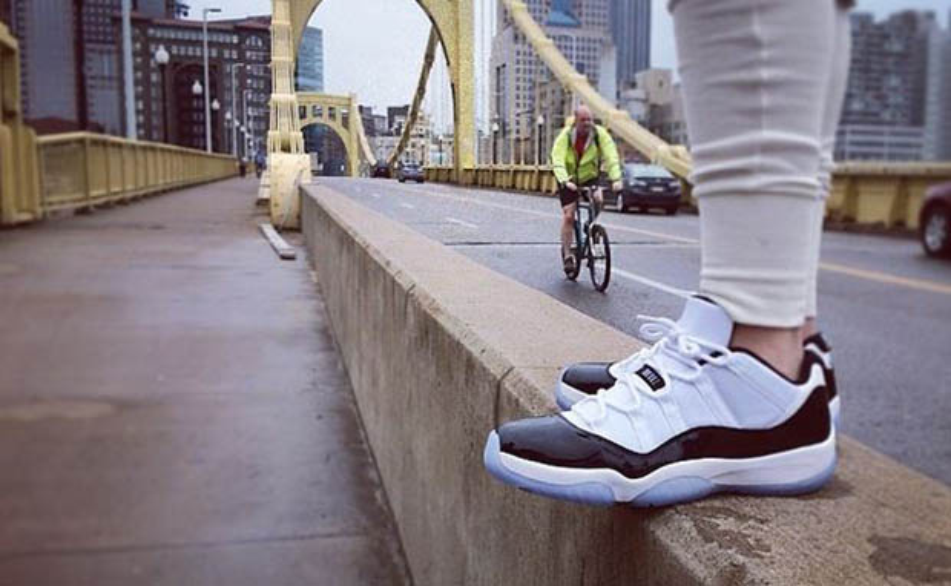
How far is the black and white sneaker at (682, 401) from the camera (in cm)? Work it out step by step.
Edges: (485, 446), (835, 412)
Actual size across the view ≈ 33.5 cm
Apparent size = sqrt((835 - 485)^2 + (446 - 412)^2) = 352 px
Focal length ≈ 950 px
Depth = focal length * actual size / apparent size = 950 * 33.5 / 352 = 90.4 cm
